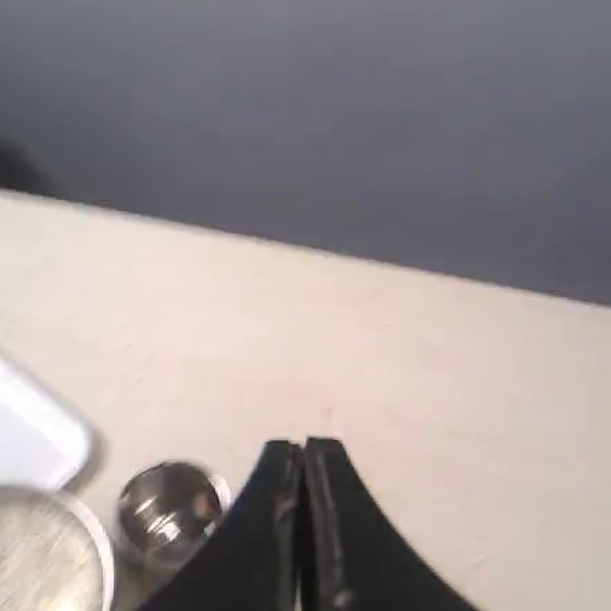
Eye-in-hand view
Input: Which way, and how far, should the hand shift sideways to be centered on the small steel cup at [172, 506] (cm)? Use a full sentence.
Output: The left-right offset of the small steel cup at [172, 506] with respect to the end effector is 8.0 centimetres left.
Input: Give the along-axis distance from the fingertip plane to the small steel cup at [172, 506]. Give it in cm. Use a full sentence.
Output: Projected onto the approach axis, the distance from the fingertips to the small steel cup at [172, 506] comes to 25.1 centimetres.
Input: For pointing straight at the small steel cup at [172, 506], is the needed shift up or down in the camera frame? Use a full sentence.
Output: For the jaws to point directly at the small steel cup at [172, 506], the camera frame direction is down.
